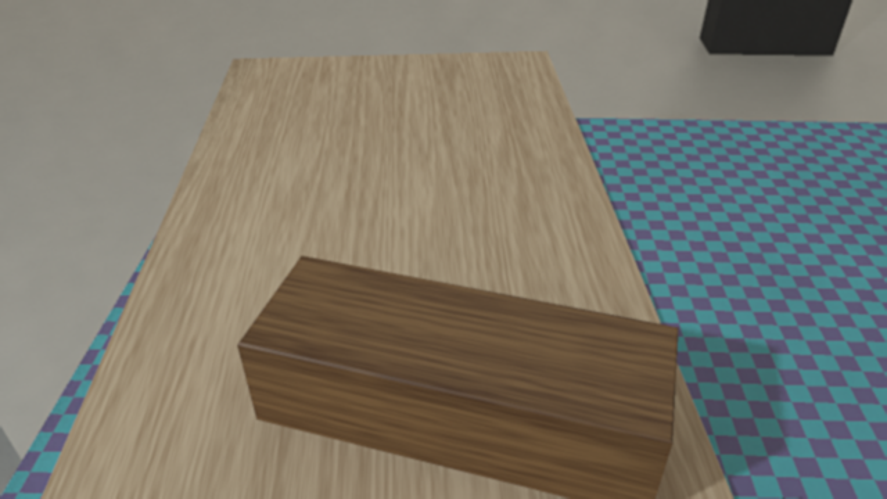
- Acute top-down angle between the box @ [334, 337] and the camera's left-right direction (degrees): 16 deg
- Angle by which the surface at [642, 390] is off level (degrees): 0 deg
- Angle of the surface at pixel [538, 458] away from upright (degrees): 0 deg
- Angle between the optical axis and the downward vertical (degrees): 52 deg
